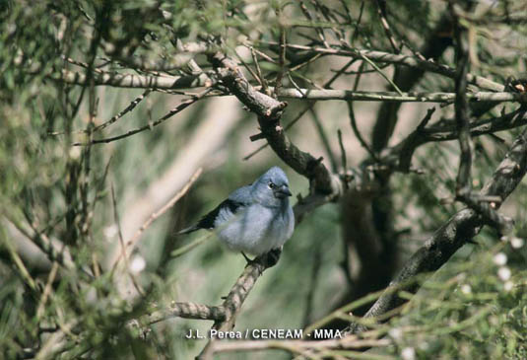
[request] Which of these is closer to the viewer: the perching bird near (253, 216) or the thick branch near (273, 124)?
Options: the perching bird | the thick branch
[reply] the thick branch
